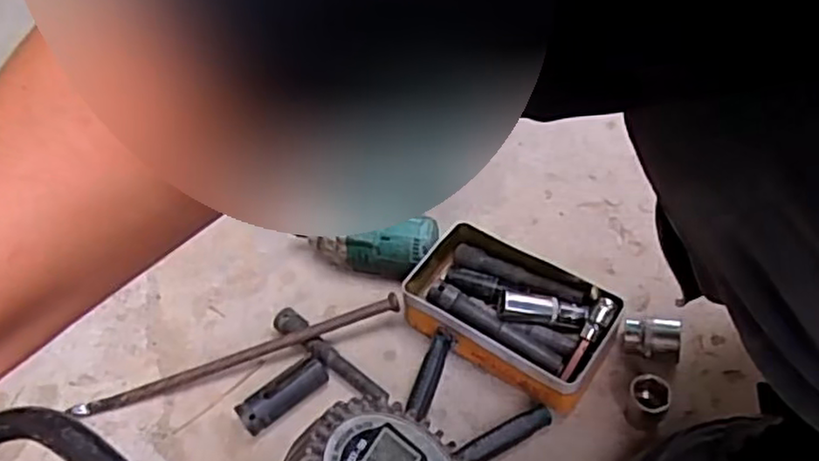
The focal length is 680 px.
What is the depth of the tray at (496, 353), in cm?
61.5
